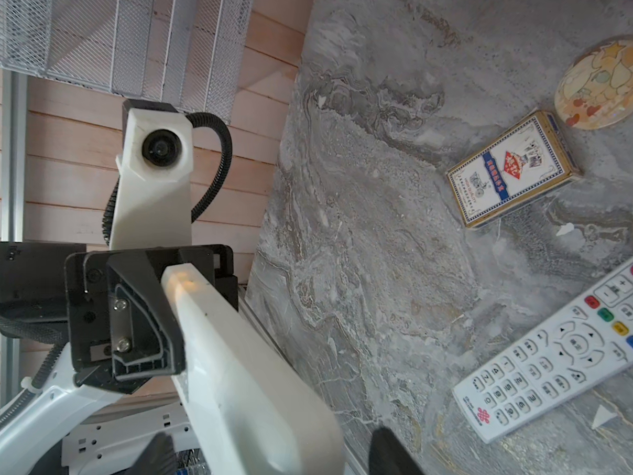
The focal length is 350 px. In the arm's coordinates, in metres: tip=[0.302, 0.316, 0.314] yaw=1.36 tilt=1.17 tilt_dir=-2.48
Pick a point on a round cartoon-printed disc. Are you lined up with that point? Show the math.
Round cartoon-printed disc: at (604, 82)
Spot straight below the gripper: (264, 451)
Error right in the picture ≈ 0.008 m
Error up in the picture ≈ 0.191 m
Picture right, in the arm's axes = (cos(yaw), sin(yaw)) = (cos(1.36), sin(1.36)) = (0.209, 0.978)
Picture up, in the arm's axes = (-sin(yaw), cos(yaw)) = (-0.978, 0.209)
Move = error right × picture right + error up × picture up = 0.008 × (0.209, 0.978) + 0.191 × (-0.978, 0.209) = (-0.185, 0.048) m
Goal = tip + move = (0.302, 0.316) + (-0.185, 0.048) = (0.117, 0.364) m
Length of the move = √((-0.185)² + 0.048²) = 0.191 m
Lined up (within 0.02 m)? 0.191 ≥ 0.02, so no
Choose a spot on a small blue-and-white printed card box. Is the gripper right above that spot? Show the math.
Small blue-and-white printed card box: at (511, 168)
Spot straight below the gripper: (264, 451)
Error right in the picture ≈ -0.053 m (measured in the arm's xy plane; from this camera angle, the point appears right of the landing spot)
Error up in the picture ≈ 0.149 m
Picture right, in the arm's axes = (cos(yaw), sin(yaw)) = (cos(1.36), sin(1.36)) = (0.209, 0.978)
Picture up, in the arm's axes = (-sin(yaw), cos(yaw)) = (-0.978, 0.209)
Move = error right × picture right + error up × picture up = -0.053 × (0.209, 0.978) + 0.149 × (-0.978, 0.209) = (-0.157, -0.021) m
Goal = tip + move = (0.302, 0.316) + (-0.157, -0.021) = (0.145, 0.295) m
Length of the move = √((-0.157)² + (-0.021)²) = 0.158 m
Lined up (within 0.02 m)? 0.158 ≥ 0.02, so no
